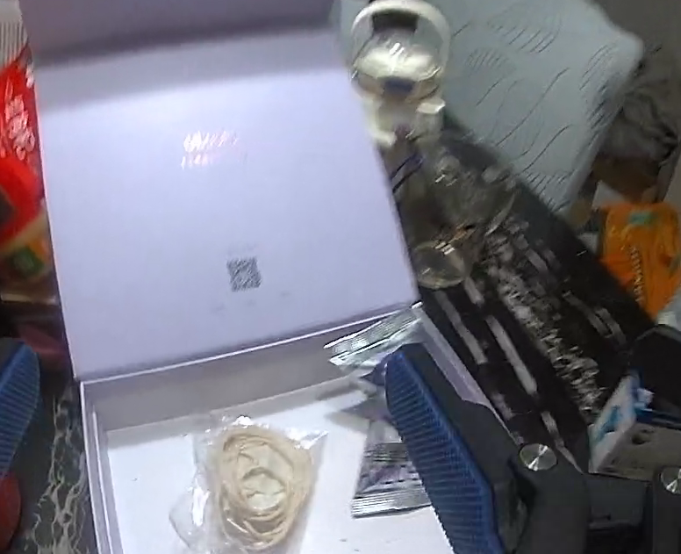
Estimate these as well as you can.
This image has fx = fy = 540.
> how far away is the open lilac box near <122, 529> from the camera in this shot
273 millimeters
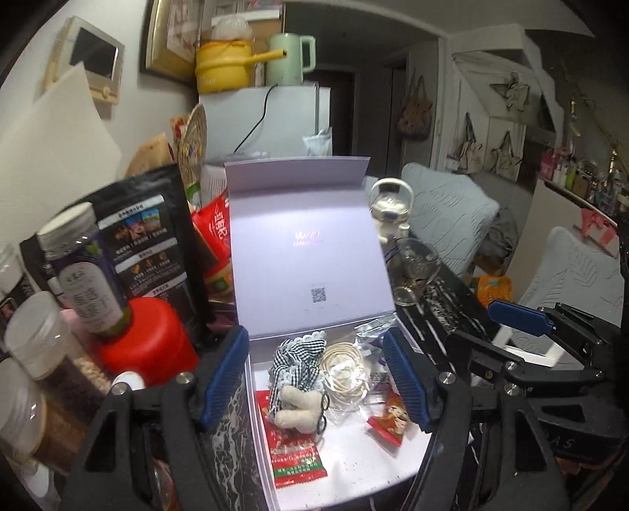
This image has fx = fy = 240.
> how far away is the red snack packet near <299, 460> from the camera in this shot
202 millimeters
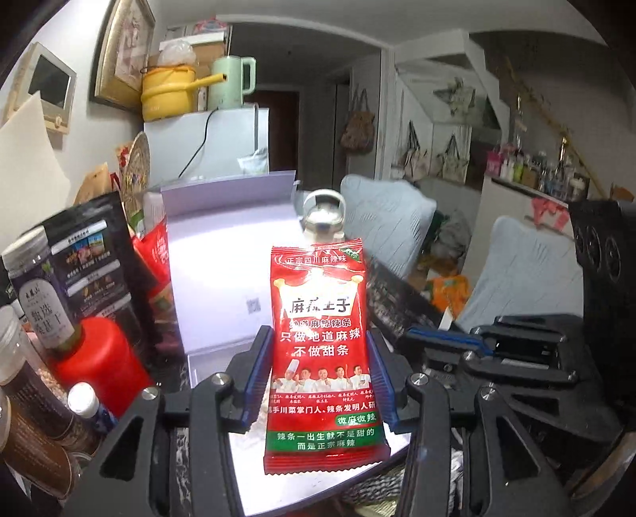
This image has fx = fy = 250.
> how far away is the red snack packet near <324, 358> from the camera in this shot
110 millimeters
